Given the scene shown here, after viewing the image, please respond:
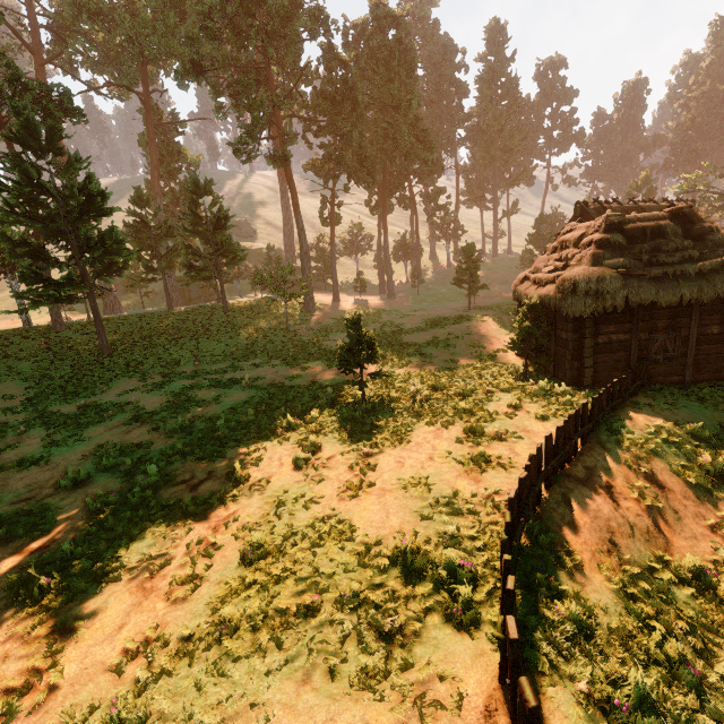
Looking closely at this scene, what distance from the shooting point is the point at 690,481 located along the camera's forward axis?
27.9 feet

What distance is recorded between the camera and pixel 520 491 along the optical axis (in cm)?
611

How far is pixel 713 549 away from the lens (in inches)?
289

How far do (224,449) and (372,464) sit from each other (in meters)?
4.96

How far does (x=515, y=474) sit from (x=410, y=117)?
137 ft

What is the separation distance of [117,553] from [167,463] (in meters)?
3.85

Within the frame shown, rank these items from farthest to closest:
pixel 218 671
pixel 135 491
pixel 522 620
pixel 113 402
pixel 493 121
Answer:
pixel 493 121, pixel 113 402, pixel 135 491, pixel 522 620, pixel 218 671

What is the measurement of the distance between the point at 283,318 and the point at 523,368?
71.5 ft

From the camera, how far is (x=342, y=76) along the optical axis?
33.9 metres

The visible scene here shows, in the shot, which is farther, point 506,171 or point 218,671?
point 506,171

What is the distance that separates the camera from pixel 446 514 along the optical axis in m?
7.15

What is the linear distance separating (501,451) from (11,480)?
46.5 ft

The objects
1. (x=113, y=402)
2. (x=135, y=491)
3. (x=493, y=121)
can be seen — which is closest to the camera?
(x=135, y=491)

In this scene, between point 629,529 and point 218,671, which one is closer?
point 218,671

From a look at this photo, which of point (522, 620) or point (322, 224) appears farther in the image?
point (322, 224)

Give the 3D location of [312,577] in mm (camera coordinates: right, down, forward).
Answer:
(-798, 3495, 5871)

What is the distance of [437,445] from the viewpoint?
1004 cm

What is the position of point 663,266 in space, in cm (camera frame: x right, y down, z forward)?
(1055, -334, 1266)

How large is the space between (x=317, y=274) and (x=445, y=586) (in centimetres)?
4684

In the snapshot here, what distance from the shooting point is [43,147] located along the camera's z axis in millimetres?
20516

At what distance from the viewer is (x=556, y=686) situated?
13.9ft

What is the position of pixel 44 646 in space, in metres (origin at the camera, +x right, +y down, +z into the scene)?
(-4.71, 4.23, 5.38)

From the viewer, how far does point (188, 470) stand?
1030 cm
